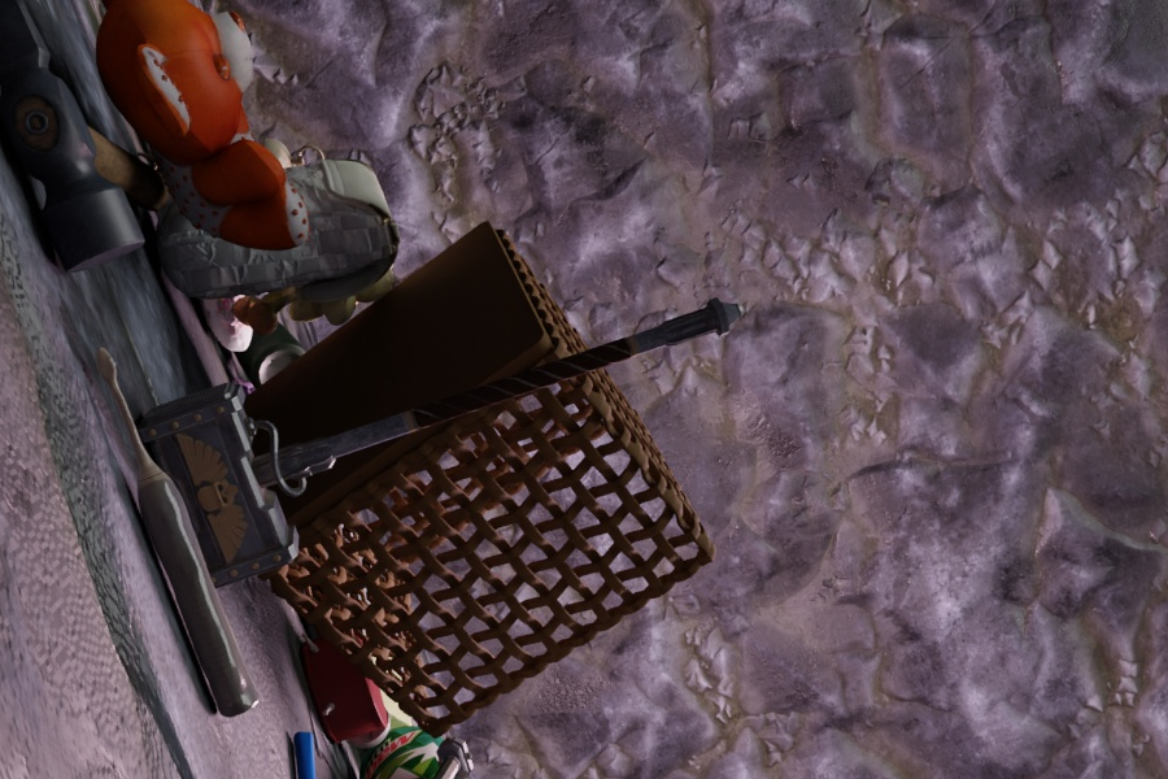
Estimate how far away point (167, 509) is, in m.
0.55
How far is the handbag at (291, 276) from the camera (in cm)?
88.5
